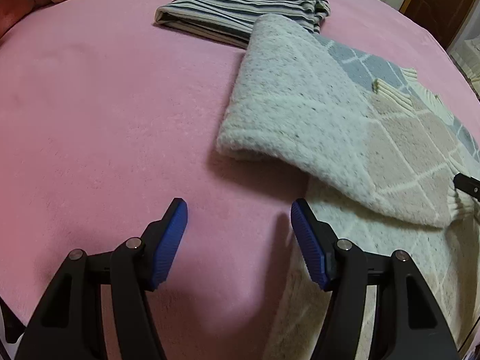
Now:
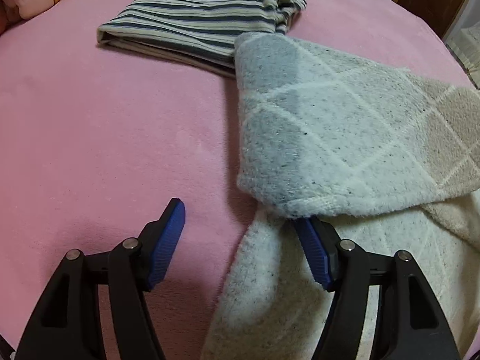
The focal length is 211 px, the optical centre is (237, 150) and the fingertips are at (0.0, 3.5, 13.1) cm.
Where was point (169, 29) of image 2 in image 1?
[228, 18]
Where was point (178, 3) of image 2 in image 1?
out of view
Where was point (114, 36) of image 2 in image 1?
[174, 18]
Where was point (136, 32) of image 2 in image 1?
[198, 16]
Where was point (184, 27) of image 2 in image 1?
[239, 19]
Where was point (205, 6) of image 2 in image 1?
[254, 4]
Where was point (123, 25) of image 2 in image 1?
[184, 8]
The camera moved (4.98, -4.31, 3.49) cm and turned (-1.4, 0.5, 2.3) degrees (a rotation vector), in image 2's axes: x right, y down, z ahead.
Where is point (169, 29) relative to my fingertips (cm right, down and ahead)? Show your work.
Same point in image 1: (228, 18)
Lens distortion: too large to triangulate
Depth by eye ≈ 17.9 cm
Right of the camera ≈ -6.9 cm
Down from the camera ≈ -12.2 cm
Offset = (right, down, depth) - fingertips = (-6.9, -12.2, 17.9) - (0.0, 3.5, 13.1) = (-6.9, -15.7, 4.8) cm
Between the fingers? no
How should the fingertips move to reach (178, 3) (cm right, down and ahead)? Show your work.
Same point in image 1: out of view, so can't triangulate
Depth by eye ≈ 20.2 cm
Right of the camera ≈ -7.1 cm
Down from the camera ≈ -17.8 cm
Offset = (right, down, depth) - fingertips = (-7.1, -17.8, 20.2) - (0.0, 3.5, 13.1) = (-7.1, -21.3, 7.1) cm
Between the fingers? no
